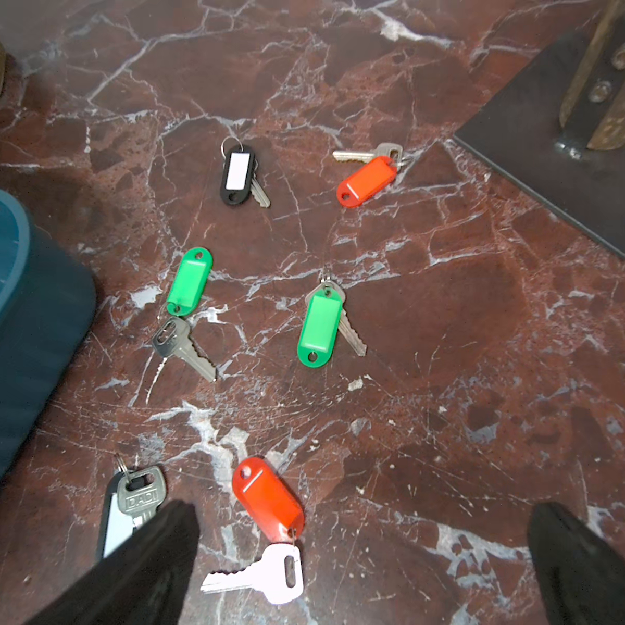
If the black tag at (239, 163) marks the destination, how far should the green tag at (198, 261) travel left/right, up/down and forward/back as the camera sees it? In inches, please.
0.8 to the right, 2.9 up and 0.9 forward

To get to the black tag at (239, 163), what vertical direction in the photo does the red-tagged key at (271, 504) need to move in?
up

